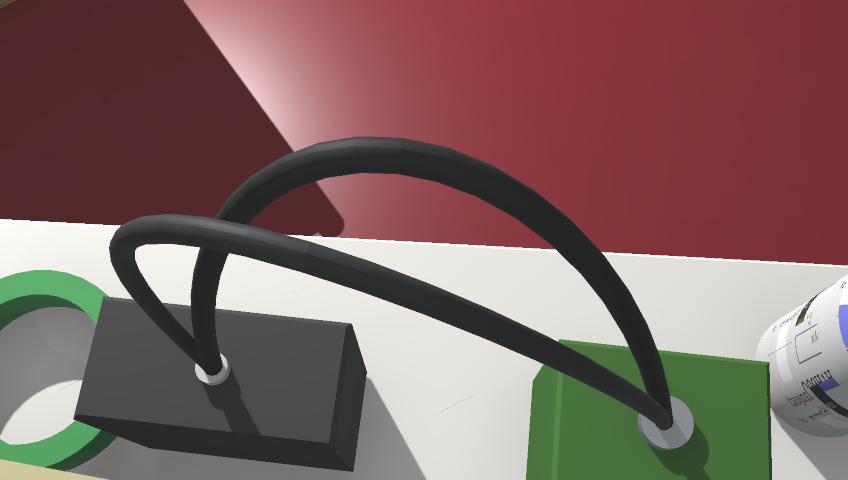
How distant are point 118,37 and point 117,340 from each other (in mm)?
1106

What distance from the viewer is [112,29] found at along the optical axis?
134.6 centimetres

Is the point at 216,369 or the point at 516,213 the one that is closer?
the point at 516,213

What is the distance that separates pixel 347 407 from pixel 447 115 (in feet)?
3.145

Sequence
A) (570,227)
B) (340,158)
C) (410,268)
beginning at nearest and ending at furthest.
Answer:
(340,158) < (570,227) < (410,268)

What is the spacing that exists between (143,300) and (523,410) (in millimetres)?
244

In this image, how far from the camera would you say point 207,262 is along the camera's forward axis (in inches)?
9.36

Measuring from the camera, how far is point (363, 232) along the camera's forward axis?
123.3 cm

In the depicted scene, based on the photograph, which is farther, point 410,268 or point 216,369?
point 410,268

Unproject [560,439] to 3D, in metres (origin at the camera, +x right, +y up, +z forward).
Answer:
(0.055, -0.080, 0.348)

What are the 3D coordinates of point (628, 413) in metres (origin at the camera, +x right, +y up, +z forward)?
(0.083, -0.071, 0.351)

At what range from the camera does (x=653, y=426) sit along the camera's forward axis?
34.5 cm

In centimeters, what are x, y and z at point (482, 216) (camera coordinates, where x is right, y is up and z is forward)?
(8.4, 3.4, 124.1)

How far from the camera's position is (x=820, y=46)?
4.387 feet

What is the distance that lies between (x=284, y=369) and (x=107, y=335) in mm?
75

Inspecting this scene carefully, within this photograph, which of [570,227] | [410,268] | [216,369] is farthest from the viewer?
[410,268]

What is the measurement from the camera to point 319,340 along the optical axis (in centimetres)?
35.4

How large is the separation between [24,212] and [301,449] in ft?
3.403

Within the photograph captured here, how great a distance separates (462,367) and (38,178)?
1004mm

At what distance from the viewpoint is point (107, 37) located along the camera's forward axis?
1.342 meters

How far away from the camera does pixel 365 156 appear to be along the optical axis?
0.182m

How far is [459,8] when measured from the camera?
136.0 centimetres
